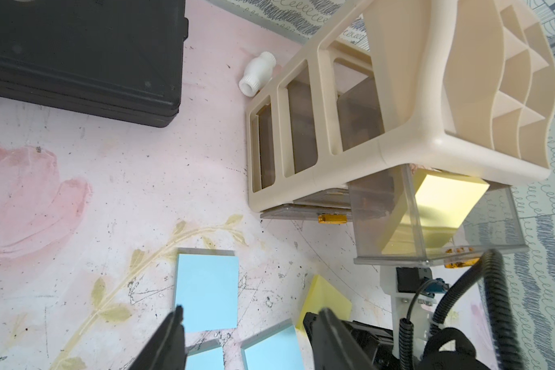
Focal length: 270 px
To center on the black case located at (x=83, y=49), the arm must translate left.
Centering the tool tip on the white valve calls for a sideways translation of 1.5 cm right.
The up/down move of the end effector in its own frame that lines it up with the black case is 6.7 cm up.
The white valve lies ahead of the gripper tips, along the gripper axis, by 37.9 cm.
